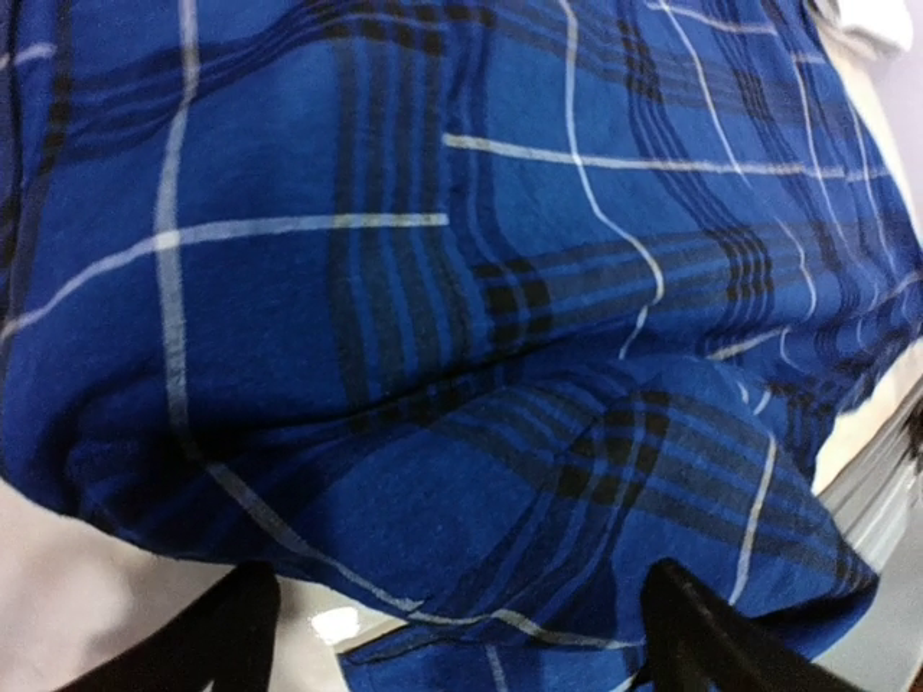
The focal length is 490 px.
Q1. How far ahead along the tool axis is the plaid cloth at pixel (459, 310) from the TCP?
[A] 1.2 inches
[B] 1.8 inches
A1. B

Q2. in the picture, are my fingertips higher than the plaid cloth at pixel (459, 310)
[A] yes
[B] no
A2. B

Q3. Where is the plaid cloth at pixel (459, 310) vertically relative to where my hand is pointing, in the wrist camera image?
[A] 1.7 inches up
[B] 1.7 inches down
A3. A

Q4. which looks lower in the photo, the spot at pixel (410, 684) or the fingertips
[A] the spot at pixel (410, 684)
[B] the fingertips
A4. A

